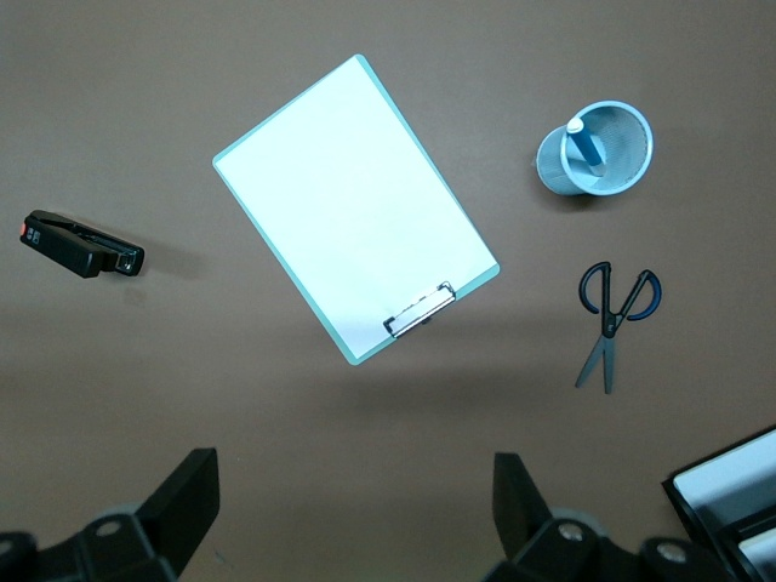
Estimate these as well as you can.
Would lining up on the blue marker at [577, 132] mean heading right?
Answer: Yep
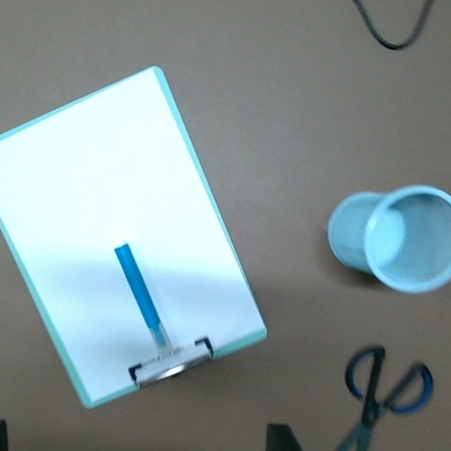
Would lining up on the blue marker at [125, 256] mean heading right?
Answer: Nope
